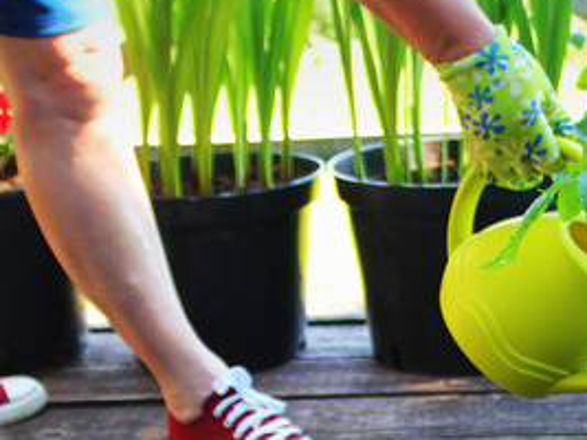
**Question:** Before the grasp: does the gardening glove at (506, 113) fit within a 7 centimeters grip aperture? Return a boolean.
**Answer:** False

